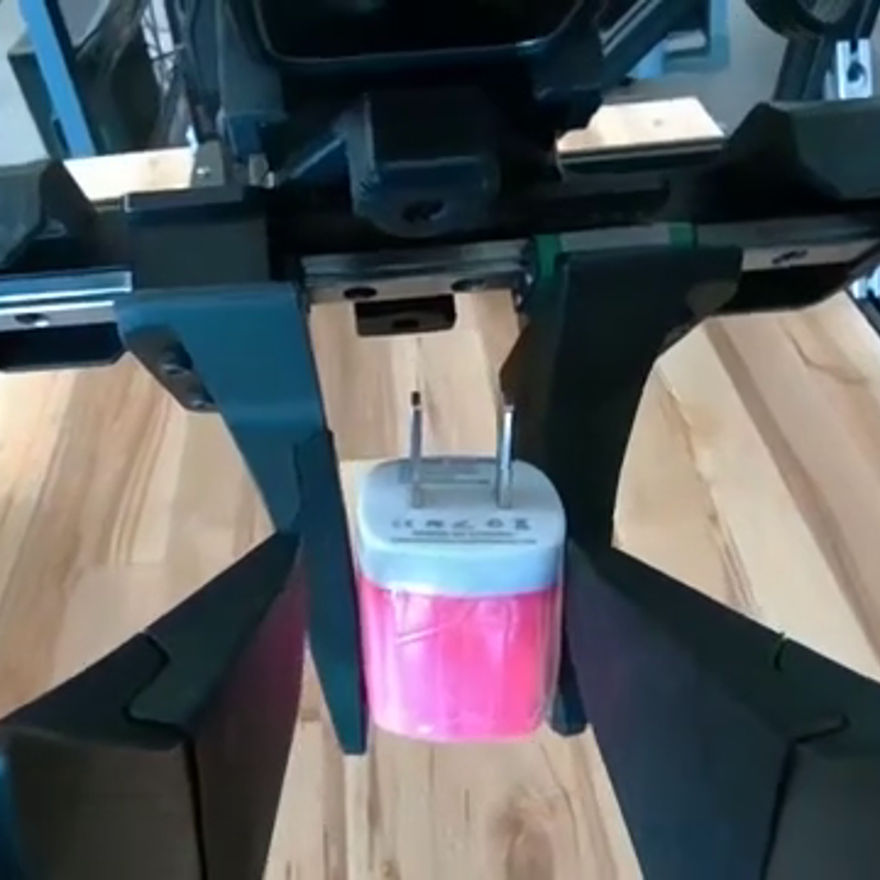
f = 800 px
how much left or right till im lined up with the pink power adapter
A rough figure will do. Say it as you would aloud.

three millimetres to the right

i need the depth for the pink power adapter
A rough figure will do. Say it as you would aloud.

one hundred ten millimetres

